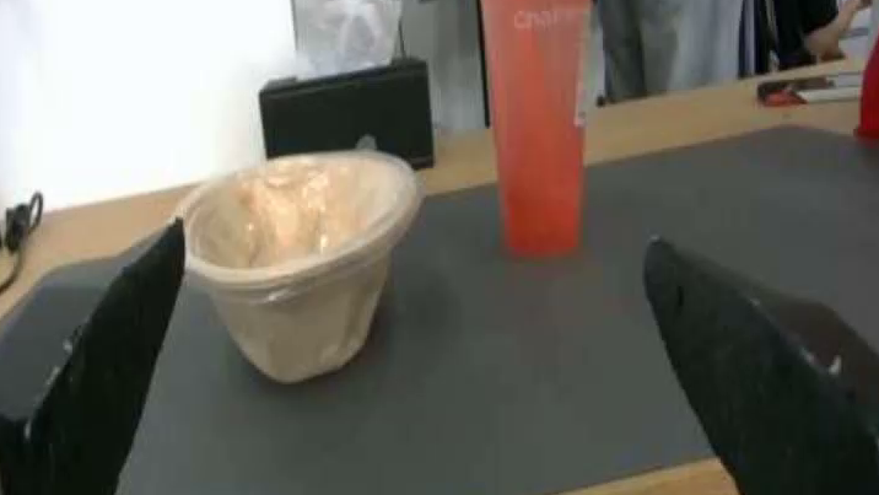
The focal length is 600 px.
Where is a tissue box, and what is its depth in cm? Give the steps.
Pixel: (377, 107)
Edge pixels: (263, 126), (429, 112)
Size in the image = √((429 − 263)² + (126 − 112)²) = 167 px
True size ≈ 19.0 cm
Depth = focal length × true size / size in the image = 600 × 19.0 / 167 = 68.3 cm
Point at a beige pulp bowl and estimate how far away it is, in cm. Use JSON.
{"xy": [291, 236], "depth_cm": 43.2}
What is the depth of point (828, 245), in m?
0.377
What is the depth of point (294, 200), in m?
0.442
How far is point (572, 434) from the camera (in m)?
0.270
